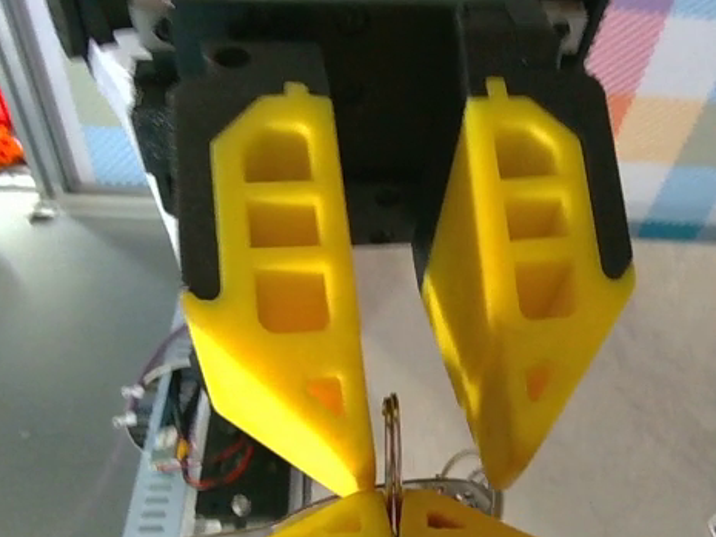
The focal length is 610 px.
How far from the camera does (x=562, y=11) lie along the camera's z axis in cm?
13.7

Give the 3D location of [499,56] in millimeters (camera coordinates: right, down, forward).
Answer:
(26, -39, 112)

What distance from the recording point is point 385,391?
1.789 feet

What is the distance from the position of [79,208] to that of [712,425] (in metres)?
0.70

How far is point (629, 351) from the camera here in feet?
1.98

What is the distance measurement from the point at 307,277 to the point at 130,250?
61.2cm

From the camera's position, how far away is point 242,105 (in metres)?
0.10

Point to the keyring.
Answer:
[393, 439]

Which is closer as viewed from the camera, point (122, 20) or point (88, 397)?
point (122, 20)

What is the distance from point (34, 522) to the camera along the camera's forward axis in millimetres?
439

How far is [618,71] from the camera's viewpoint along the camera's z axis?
25.60 inches

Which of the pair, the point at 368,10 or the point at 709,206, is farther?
the point at 709,206

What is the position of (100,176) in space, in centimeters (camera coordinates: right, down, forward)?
(-30.0, -10.7, 72.6)

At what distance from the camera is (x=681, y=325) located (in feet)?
2.09

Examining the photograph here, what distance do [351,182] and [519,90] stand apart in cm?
4.9

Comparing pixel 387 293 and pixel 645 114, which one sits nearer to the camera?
pixel 387 293

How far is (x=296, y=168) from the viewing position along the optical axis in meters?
0.11

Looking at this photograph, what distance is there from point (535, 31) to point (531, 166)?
1.05 inches
